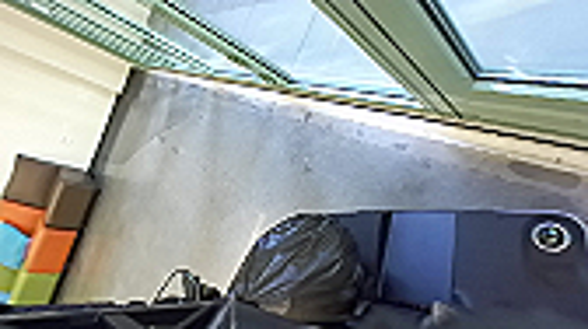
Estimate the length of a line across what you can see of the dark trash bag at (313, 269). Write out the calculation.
Physical size: about 24.5 cm
Edge pixels: (254, 250), (357, 284)
Size in the image = sqrt((357 - 254)^2 + (284 - 250)^2) = 108 px
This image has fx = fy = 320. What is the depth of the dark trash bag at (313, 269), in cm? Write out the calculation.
Depth = focal length * physical size / size in the image = 320 * 24.5 / 108 = 72.6 cm
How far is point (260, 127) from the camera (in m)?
1.77
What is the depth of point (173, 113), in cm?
270.7
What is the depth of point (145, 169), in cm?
278.3
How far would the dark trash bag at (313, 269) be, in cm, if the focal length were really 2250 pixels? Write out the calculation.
Depth = focal length * physical size / size in the image = 2250 * 24.5 / 108 = 510.4 cm
